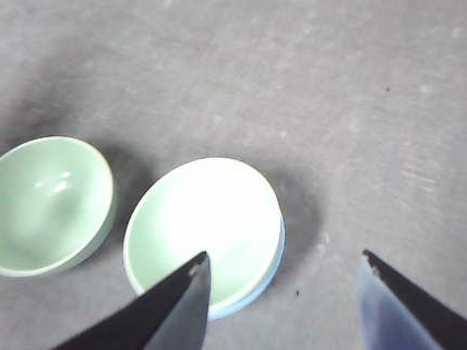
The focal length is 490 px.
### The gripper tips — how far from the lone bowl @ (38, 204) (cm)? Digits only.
43.7

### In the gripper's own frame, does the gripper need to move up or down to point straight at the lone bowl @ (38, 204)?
down

